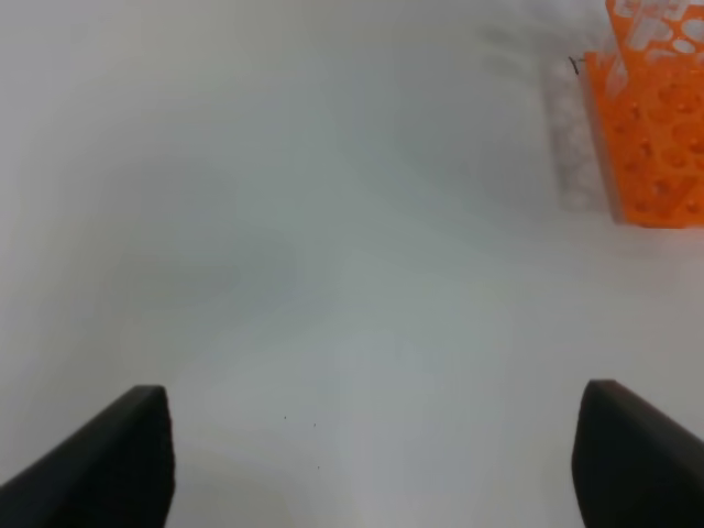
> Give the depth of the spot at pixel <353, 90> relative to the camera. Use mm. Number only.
506
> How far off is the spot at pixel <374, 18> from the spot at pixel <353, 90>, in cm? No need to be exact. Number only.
10
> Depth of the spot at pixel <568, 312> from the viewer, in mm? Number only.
392
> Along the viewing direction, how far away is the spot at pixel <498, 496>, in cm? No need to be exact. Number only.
32
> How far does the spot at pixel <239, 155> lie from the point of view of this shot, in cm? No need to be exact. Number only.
45
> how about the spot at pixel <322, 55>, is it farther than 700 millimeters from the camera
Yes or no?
No.
